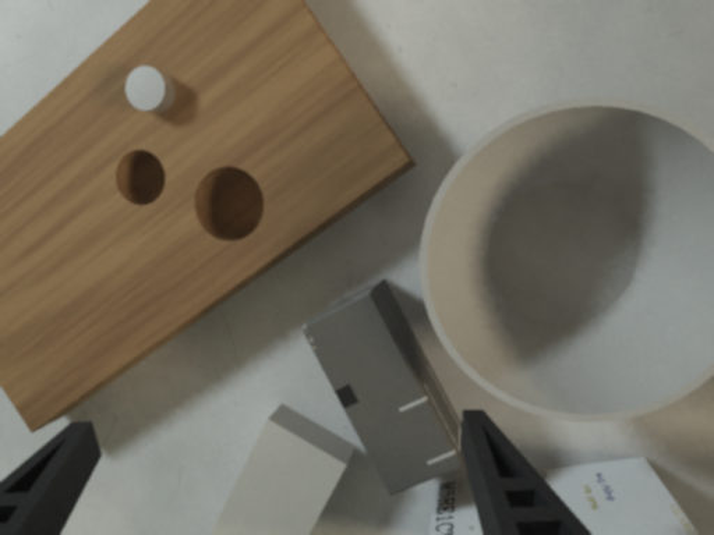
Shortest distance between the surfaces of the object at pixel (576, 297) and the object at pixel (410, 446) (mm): 15 millimeters
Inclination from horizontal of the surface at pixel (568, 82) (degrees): 0 deg
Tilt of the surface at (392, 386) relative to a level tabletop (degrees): 0 deg
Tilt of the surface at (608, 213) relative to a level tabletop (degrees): 0 deg
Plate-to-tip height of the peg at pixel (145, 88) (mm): 6 millimeters
